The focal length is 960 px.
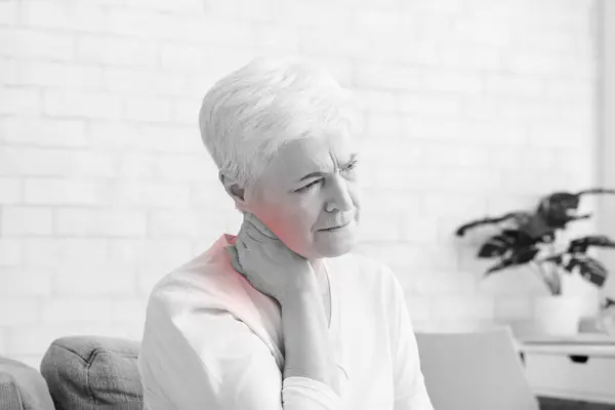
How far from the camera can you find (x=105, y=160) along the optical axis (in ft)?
11.4

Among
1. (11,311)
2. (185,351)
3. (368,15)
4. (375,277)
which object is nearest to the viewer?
(185,351)

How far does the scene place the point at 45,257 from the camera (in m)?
3.38

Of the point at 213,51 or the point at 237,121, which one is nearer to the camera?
the point at 237,121

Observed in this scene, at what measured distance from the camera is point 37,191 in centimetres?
337

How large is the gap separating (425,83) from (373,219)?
0.64 metres

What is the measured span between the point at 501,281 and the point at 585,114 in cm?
90

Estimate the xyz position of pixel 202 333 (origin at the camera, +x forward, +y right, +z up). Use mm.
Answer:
(1382, -151, -185)

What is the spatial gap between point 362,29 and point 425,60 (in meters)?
0.33

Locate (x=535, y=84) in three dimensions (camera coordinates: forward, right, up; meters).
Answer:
(4.36, 1.03, 0.55)

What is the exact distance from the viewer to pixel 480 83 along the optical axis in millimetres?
4230

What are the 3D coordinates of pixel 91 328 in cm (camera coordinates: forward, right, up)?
(346, -78, -44)

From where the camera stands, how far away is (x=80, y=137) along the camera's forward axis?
3.44m

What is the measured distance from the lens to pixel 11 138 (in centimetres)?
333

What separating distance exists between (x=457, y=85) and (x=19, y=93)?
185 cm

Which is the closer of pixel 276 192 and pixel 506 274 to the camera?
pixel 276 192

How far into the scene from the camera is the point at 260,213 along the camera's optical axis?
1.48 m

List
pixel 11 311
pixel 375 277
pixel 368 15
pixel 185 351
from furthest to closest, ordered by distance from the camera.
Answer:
1. pixel 368 15
2. pixel 11 311
3. pixel 375 277
4. pixel 185 351

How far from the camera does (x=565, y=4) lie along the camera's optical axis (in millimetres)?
4453

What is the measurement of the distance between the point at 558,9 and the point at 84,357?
123 inches

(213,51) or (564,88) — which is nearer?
(213,51)

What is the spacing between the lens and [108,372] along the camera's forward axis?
2039mm

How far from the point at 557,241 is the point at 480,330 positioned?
0.59 metres
